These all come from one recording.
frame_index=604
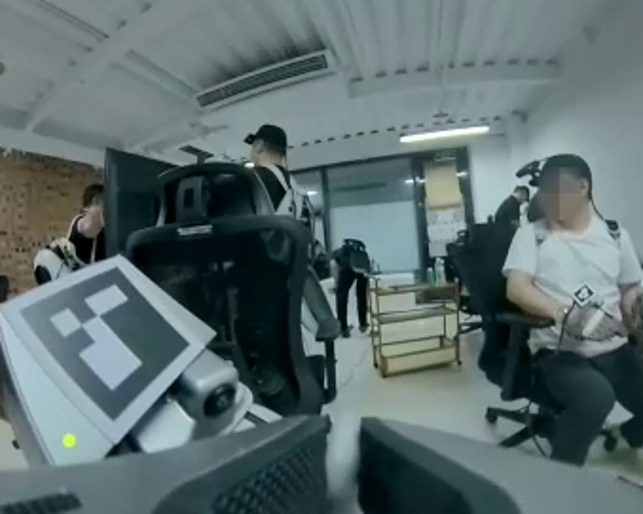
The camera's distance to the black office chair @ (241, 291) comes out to 77 centimetres.
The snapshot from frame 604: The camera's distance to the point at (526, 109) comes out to 342 centimetres.
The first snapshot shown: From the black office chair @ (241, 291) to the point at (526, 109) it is 482 centimetres.
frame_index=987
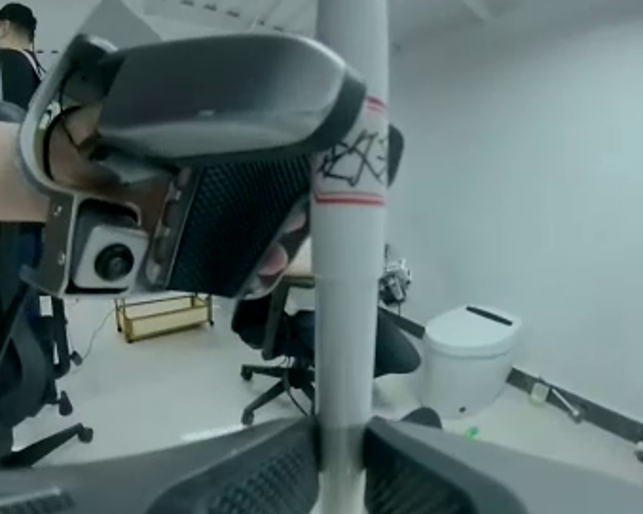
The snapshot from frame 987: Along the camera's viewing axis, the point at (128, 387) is 127 centimetres out.
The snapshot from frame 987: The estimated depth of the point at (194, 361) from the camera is 166 centimetres.
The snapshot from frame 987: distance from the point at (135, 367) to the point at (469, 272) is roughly 234 centimetres
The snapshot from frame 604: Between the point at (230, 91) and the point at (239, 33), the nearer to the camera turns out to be the point at (239, 33).
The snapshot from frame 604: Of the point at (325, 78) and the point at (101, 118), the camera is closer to the point at (325, 78).
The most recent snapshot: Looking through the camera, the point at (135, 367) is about 147 centimetres away.
